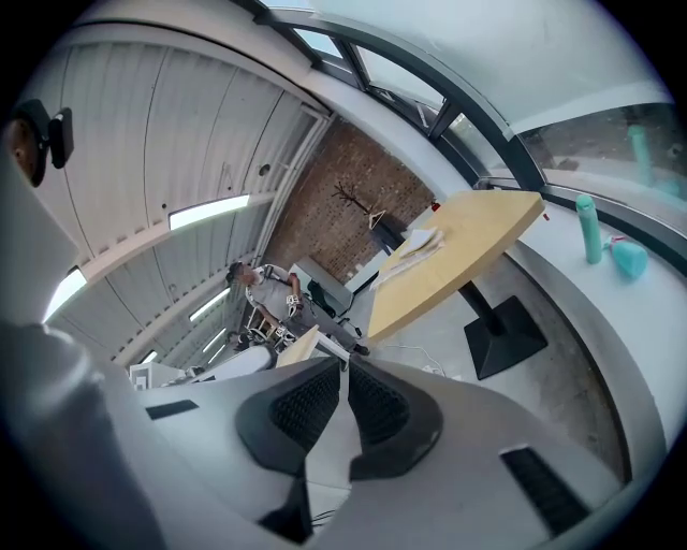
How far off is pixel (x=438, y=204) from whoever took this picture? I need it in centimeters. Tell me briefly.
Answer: Pixel (x=438, y=204) is at a depth of 194.9 cm.
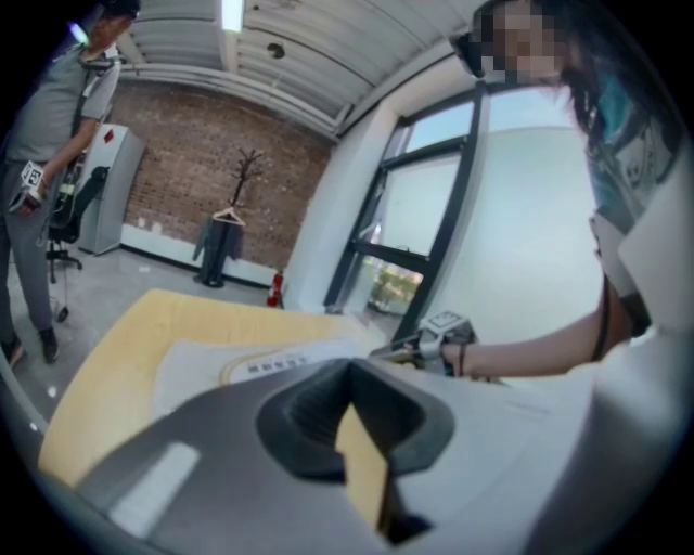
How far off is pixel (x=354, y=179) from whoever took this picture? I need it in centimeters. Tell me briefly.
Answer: Pixel (x=354, y=179) is at a depth of 133.5 cm.
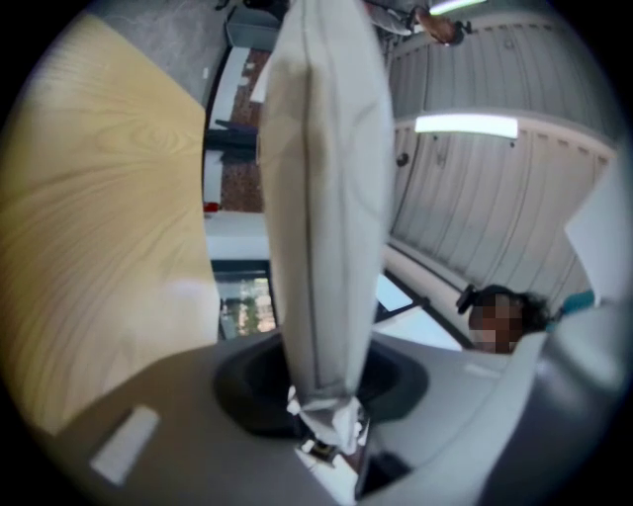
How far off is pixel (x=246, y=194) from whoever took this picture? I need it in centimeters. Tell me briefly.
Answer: Pixel (x=246, y=194) is at a depth of 205.4 cm.
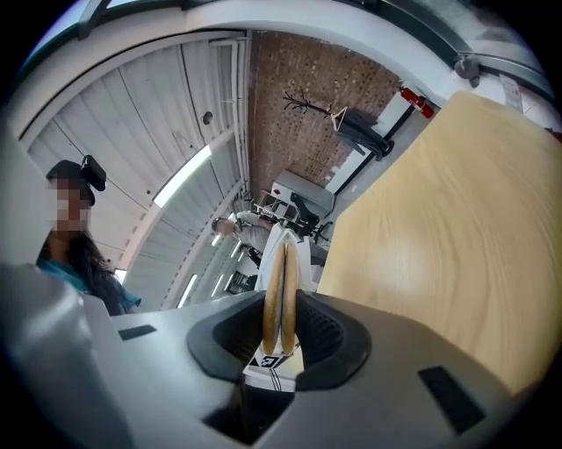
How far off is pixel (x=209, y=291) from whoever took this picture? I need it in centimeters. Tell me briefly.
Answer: Pixel (x=209, y=291) is at a depth of 404.6 cm.
